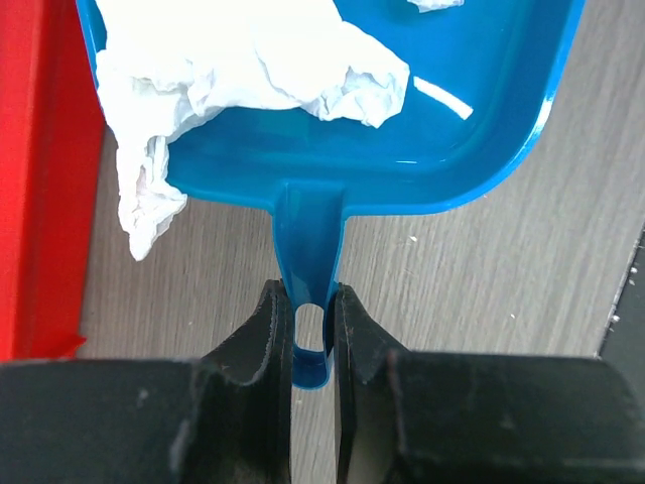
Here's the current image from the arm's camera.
Q: What's the as-the-crow-flies distance from the dustpan at pixel <484, 101> to the surface at <331, 288>? I need it in inches. Answer in JSON.
A: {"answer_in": 2.7}
Q: Which is nearest the camera out of the surface at <586, 161> and the dustpan at pixel <484, 101>? Answer in JSON.
A: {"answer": "dustpan at pixel <484, 101>"}
Q: How far does the camera sit from the surface at <139, 53>? I need it in inches. Answer in JSON.
A: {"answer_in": 3.6}
Q: Determine the additional camera distance of the surface at <191, 345> over the surface at <285, 379>. I need it in inches. Answer in JSON.
A: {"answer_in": 6.6}
Q: How much distance lies between the surface at <534, 169> and the surface at <191, 345>, point to point? I need it in inches. Answer in JSON.
A: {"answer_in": 9.0}
Q: Tell me which of the surface at <331, 288> and the surface at <392, 283> is more distant from the lens. Answer in JSON.
A: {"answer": "surface at <392, 283>"}
Q: camera to the surface at <534, 169> distance pls
I need it in inches. Answer in JSON.
A: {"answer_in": 8.7}
Q: I'd like to know the distance between the surface at <586, 161> and the surface at <139, 53>. I need it in inches. Answer in JSON.
A: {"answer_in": 9.1}
